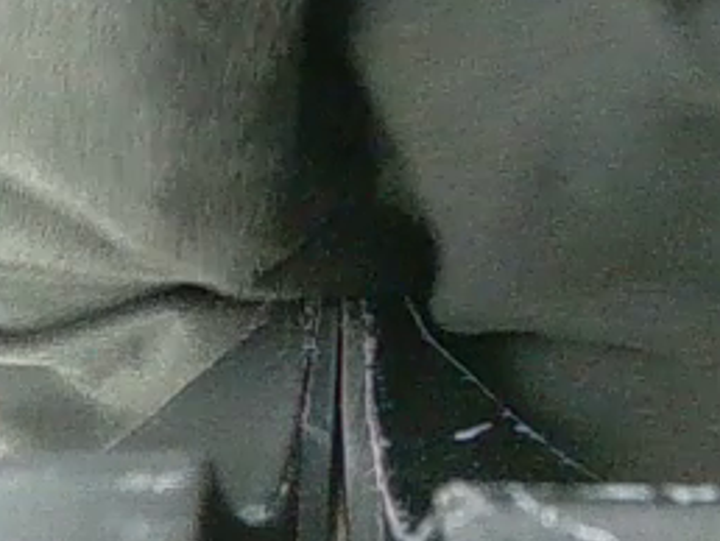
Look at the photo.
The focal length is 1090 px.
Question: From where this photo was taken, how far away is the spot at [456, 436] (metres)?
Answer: approximately 0.085m

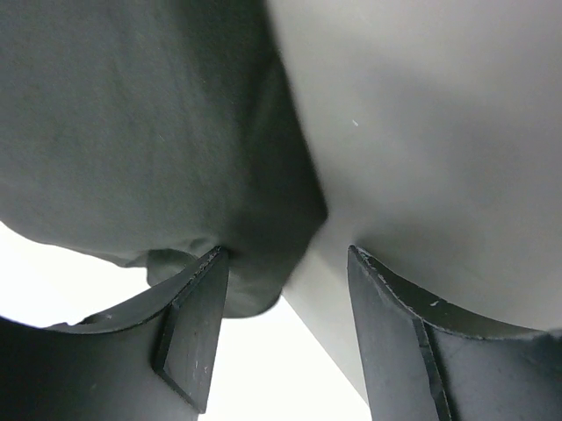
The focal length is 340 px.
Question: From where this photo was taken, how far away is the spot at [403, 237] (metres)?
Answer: approximately 0.117m

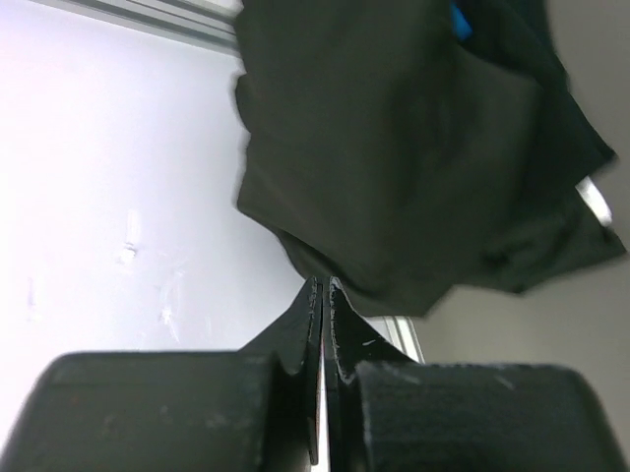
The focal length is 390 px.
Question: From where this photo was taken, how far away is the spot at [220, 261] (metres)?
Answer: approximately 0.315m

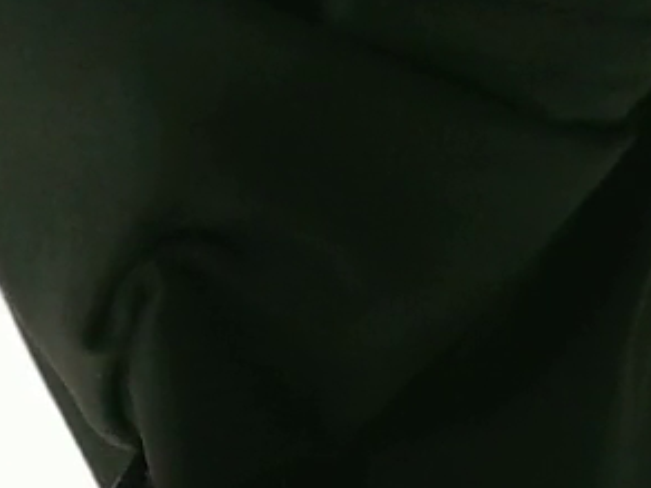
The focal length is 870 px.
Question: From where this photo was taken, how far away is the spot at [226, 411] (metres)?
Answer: approximately 0.119m

